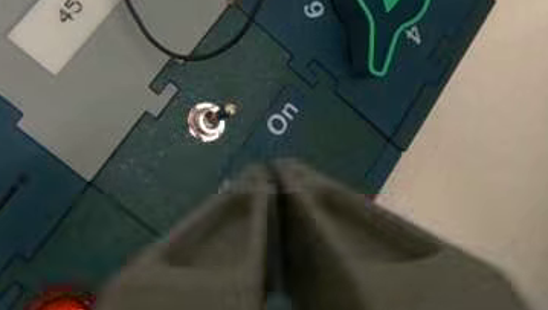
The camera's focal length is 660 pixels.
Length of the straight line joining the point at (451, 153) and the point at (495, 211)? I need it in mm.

50 mm.

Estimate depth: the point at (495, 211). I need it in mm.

450 mm.

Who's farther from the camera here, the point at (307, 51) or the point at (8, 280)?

The point at (307, 51).

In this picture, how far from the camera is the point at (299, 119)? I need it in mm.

307 mm.

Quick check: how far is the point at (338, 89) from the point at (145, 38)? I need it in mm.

94 mm.

